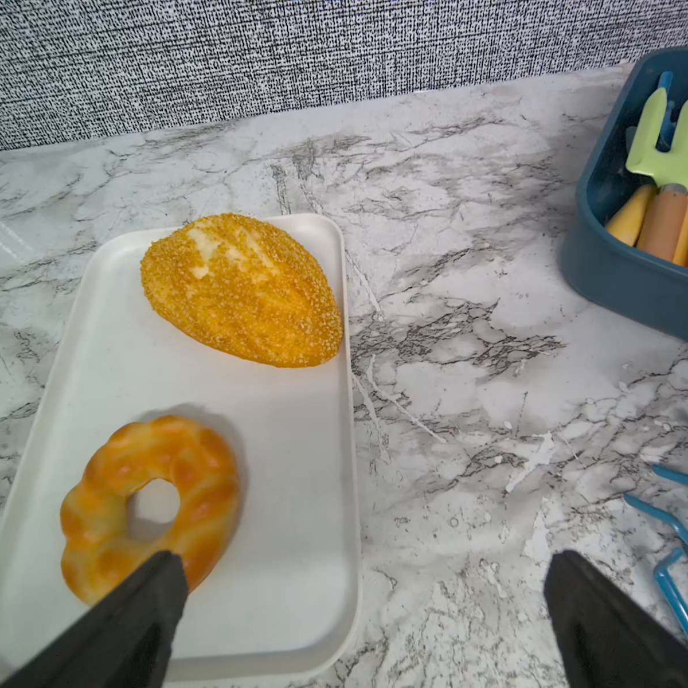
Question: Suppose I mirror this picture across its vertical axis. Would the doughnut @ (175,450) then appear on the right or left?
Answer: right

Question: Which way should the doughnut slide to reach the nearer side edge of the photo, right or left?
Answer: left

